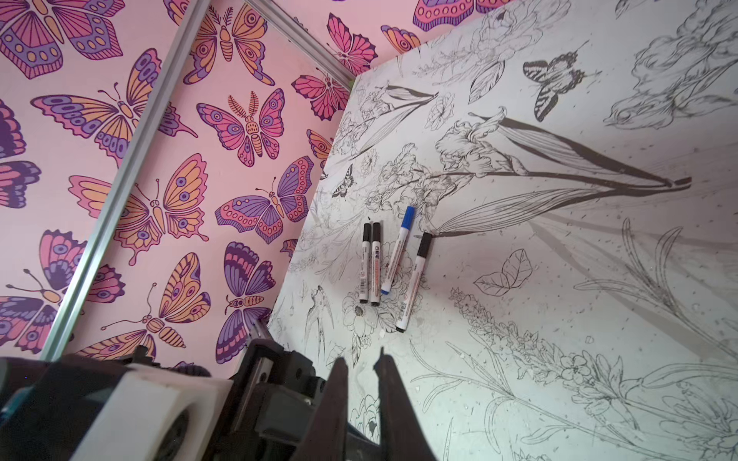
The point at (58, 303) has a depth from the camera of 52.6 centimetres.
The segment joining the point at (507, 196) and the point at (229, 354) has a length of 78.9 centimetres.
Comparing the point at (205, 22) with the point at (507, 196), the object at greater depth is the point at (205, 22).
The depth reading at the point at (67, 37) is 47.7 centimetres.
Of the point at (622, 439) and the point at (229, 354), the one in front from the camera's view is the point at (622, 439).
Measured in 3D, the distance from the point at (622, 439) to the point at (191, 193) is 77.2 centimetres.
